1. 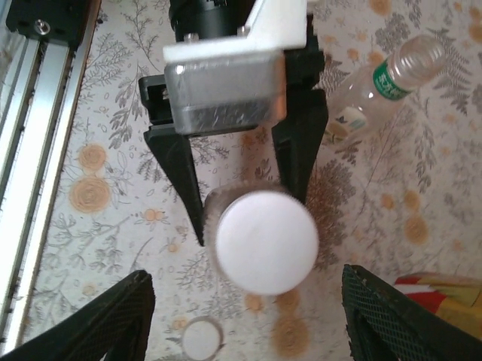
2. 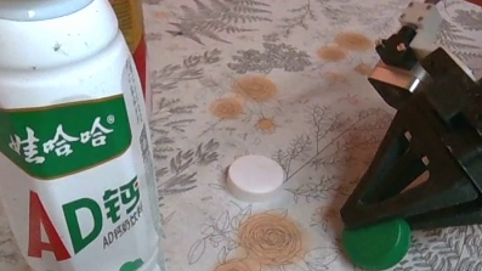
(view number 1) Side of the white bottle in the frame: right.
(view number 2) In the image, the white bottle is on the left.
